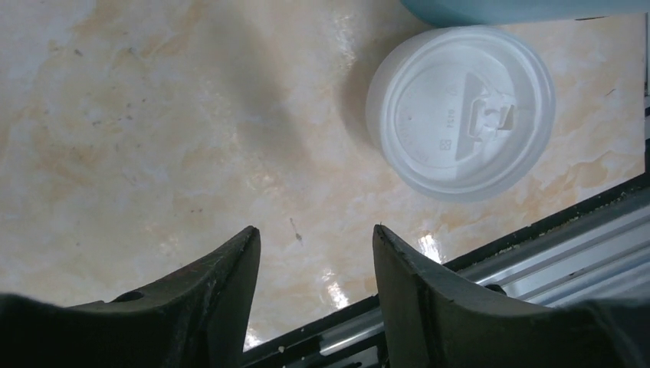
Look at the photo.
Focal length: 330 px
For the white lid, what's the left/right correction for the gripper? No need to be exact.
3 in right
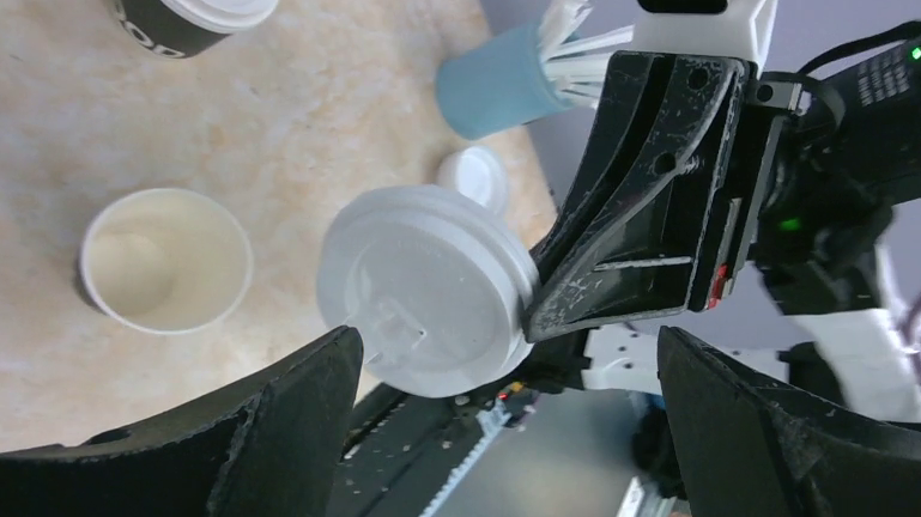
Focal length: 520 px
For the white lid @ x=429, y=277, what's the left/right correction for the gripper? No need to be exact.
1 in left
